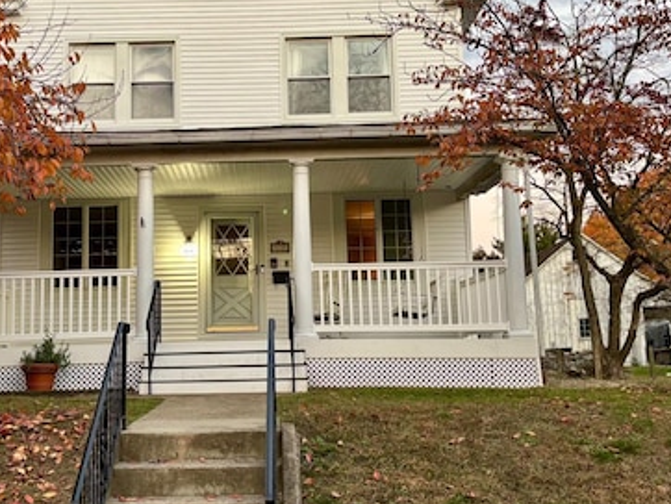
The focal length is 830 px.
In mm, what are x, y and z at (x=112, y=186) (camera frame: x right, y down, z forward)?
(-3625, -1069, 13229)

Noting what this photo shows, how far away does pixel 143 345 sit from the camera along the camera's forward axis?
11318mm

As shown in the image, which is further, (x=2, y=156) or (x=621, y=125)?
(x=621, y=125)

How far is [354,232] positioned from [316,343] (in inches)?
134

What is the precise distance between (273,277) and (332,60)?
3710mm

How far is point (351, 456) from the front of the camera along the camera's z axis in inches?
275

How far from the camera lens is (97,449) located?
565cm

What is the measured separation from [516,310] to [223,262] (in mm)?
4994

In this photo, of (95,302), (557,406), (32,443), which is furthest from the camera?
(95,302)

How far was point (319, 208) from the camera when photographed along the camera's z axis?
14452 mm

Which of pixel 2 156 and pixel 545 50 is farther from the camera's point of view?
pixel 545 50

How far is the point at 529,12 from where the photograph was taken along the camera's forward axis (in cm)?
1226

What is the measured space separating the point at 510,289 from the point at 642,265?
226 cm

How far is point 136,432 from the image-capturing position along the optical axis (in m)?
6.83

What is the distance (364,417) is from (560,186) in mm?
9458

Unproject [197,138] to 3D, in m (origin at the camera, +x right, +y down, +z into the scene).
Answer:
(-1.92, -1.59, 11.46)

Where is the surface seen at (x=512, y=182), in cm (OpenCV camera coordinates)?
(242, -97, 1190)

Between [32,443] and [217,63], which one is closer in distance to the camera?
[32,443]

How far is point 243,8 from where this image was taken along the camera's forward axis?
13.6 m

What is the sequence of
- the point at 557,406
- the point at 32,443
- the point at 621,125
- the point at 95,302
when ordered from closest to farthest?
the point at 32,443
the point at 557,406
the point at 621,125
the point at 95,302

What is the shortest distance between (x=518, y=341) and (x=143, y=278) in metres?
5.26

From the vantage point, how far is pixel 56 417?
25.4 ft

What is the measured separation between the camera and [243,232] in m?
14.4
